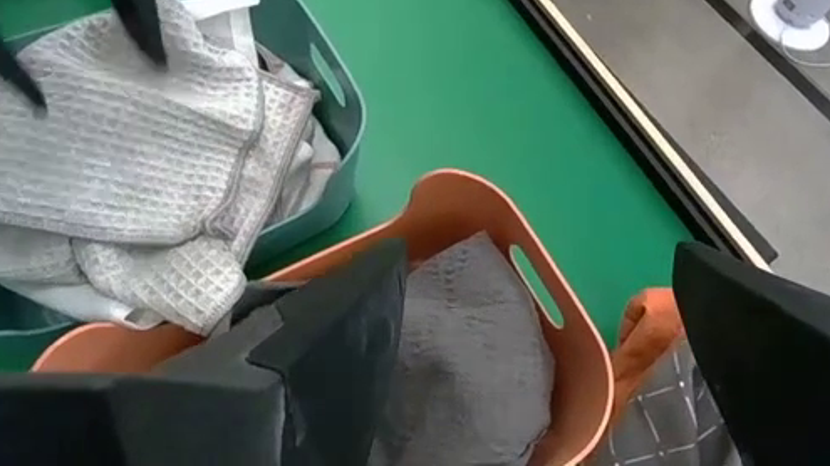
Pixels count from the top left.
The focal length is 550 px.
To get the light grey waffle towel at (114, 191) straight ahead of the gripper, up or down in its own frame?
down
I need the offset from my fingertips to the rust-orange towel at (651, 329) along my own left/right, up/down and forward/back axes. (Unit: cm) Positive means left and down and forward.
-9.8, 18.2, 21.8
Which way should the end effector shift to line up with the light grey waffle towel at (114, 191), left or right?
left
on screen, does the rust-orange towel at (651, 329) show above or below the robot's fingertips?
below
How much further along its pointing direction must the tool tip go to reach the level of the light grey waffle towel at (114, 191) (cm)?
20.5
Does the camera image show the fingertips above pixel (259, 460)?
yes
